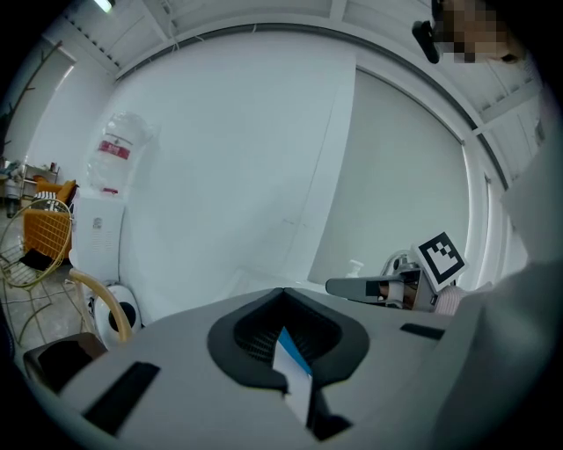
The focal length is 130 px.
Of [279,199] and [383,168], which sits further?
[383,168]

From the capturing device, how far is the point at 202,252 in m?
0.497

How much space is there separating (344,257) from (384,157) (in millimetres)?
643

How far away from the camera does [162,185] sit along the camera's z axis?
1.661 ft

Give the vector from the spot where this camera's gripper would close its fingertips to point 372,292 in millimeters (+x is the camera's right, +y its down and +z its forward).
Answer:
(110, 34, 33)

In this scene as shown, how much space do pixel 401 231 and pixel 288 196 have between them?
0.707 m

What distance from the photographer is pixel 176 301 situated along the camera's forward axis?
0.500 metres

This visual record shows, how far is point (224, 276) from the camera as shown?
0.493 metres

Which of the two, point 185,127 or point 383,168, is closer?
point 185,127

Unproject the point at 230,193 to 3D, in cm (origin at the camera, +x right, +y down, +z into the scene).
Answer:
(-20.3, -12.5, 49.7)

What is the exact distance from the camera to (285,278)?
481 mm

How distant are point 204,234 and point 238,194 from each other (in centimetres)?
21.5

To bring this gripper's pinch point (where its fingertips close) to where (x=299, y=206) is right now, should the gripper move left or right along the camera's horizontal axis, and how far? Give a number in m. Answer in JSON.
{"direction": "right", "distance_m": 0.059}

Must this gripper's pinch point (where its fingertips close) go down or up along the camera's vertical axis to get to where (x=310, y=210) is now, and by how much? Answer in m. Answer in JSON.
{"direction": "up", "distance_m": 0.109}

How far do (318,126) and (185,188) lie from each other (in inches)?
25.53

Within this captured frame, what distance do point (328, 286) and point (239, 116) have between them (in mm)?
730

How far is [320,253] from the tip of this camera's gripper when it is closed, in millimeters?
560

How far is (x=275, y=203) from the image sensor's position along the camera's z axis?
0.492 m

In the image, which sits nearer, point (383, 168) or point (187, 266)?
point (187, 266)

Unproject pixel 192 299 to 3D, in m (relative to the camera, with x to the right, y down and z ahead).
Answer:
(-0.411, 0.341, 0.497)

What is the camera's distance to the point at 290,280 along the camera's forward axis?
1.567 feet

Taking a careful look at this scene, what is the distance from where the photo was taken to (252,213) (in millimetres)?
494

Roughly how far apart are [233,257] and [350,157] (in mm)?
767

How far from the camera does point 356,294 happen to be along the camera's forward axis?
0.152m

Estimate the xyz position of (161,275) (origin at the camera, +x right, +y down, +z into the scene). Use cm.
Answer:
(-59.5, 24.9, 50.2)
